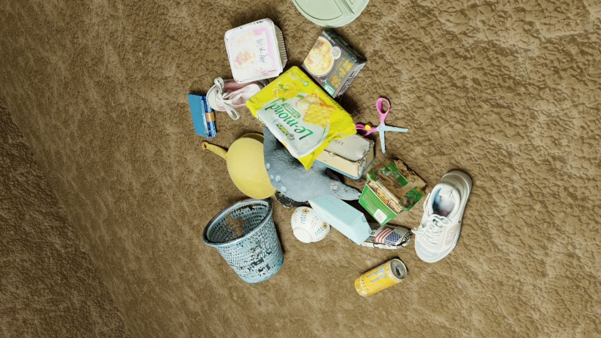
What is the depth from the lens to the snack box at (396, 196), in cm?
96.5
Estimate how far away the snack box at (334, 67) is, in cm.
97.6
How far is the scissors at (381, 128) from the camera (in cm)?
97.1
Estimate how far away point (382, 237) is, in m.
1.032
